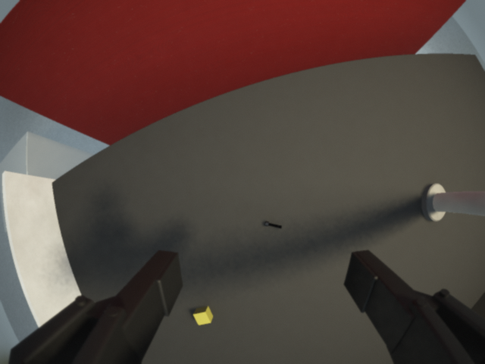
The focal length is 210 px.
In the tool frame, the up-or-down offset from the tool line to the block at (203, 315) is 24.1 centimeters down.
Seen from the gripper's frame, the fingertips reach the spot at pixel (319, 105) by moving 13.5 centimeters to the right, 15.3 centimeters up and 32.5 centimeters forward.
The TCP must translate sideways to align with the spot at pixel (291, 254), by 7.0 centimeters to the right.
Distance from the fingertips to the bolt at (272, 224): 26.9 centimeters.
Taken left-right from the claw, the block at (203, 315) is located 9.3 centimeters to the left.
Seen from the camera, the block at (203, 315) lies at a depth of 33.1 centimeters.
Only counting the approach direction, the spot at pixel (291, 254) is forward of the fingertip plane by 24.8 centimeters.
